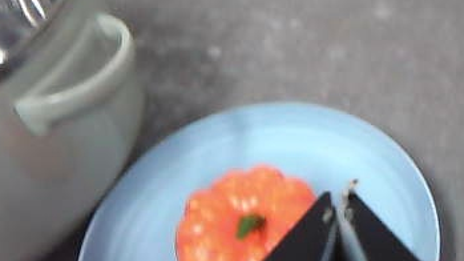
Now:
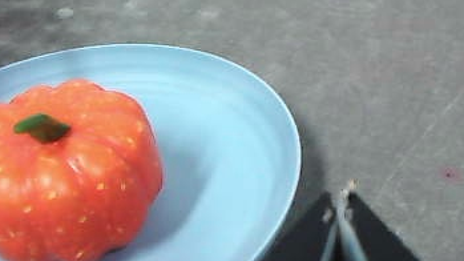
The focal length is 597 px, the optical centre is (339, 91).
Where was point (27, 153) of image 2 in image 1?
[239, 243]
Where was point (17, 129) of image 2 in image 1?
[230, 223]
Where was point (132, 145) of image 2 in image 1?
hidden
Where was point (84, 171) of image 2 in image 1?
hidden
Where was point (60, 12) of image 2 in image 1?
[210, 52]
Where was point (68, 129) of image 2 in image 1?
[265, 220]
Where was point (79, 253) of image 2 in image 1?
out of view
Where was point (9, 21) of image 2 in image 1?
[170, 62]
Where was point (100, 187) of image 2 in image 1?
out of view
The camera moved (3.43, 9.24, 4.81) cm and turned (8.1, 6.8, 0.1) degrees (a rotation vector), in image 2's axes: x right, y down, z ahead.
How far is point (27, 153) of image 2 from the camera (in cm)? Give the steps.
In image 1: (239, 243)
Lens distortion: small
Without the rotation = (239, 243) rotated by (-8.1, -6.8, -0.1) degrees = (158, 343)
Parallax in y = 343 − 153 = 190 px
Pixels from centre = 343 − 91 = 252 px
Depth = (focal length × move down − pixels from centre × move ahead) ÷ parallax = (597 × 9.24 − 252 × 4.81) ÷ 190 = (5516.28 − 1212.12) ÷ 190 = 4304.16 ÷ 190 = 22.7 cm
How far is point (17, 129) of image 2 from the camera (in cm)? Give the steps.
In image 1: (230, 223)
Lens distortion: small
Without the rotation = (230, 223) rotated by (-8.1, -6.8, -0.1) degrees = (148, 321)
Parallax in y = 321 − 129 = 192 px
Pixels from centre = 321 − 91 = 230 px
Depth = (focal length × move down − pixels from centre × move ahead) ÷ parallax = (597 × 9.24 − 230 × 4.81) ÷ 192 = (5516.28 − 1106.3) ÷ 192 = 4409.98 ÷ 192 = 23.0 cm
